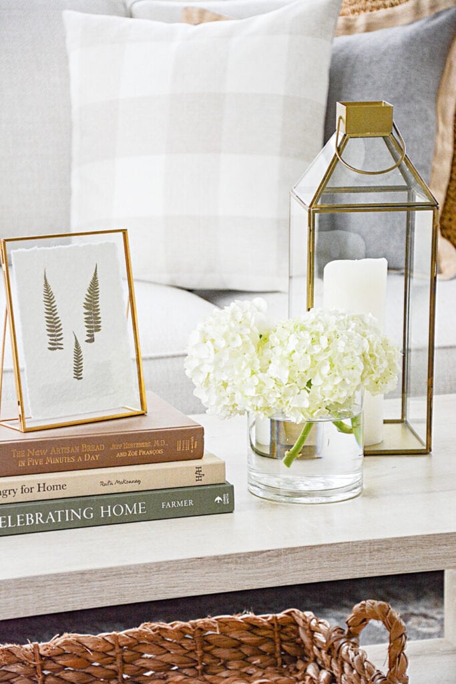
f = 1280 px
> What's the white pillar candle's width (m)? Reply in plain English.
Maybe 0.06 m.
> Tell me how long the white hydrangea bouquet is, end to end. Use m. Reply in plain English.
My estimate is 0.20 m.
> How wide is the glass lantern, so I know how far to open the claw (m)? Reply in plain English.
The glass lantern: about 0.15 m.
> would the handmade paper with deckled edge be more than 0.05 m across
True or false?
True.
> real length of the white pillar candle (m)? Reply in plain English.
Looks like 0.19 m.
